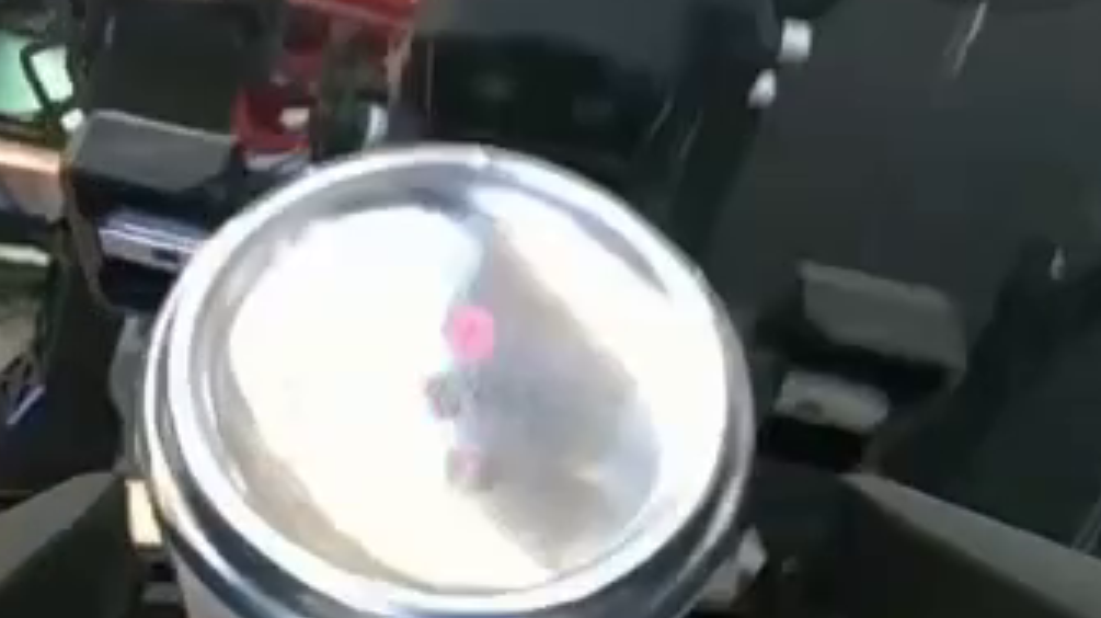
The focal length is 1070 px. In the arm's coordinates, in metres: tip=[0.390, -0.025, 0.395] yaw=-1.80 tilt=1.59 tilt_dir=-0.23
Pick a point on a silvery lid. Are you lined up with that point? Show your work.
Silvery lid: pixel (455, 412)
Where the gripper would land if it went straight down: (492, 526)
Error right in the image ≈ -0.007 m
Error up in the image ≈ -0.004 m
Image right, in the arm's axes = (cos(yaw), sin(yaw)) = (cos(-1.80), sin(-1.80)) = (-0.227, -0.974)
Image up, in the arm's axes = (-sin(yaw), cos(yaw)) = (0.974, -0.227)
Move = error right × image right + error up × image up = -0.007 × (-0.227, -0.974) + (-0.004) × (0.974, -0.227) = (-0.002, 0.008) m
Goal = tip + move = (0.390, -0.025) + (-0.002, 0.008) = (0.388, -0.017) m
Distance to move = √((-0.002)² + 0.008²) = 0.008 m
Lined up (within 0.02 m)? 0.008 < 0.02, so yes
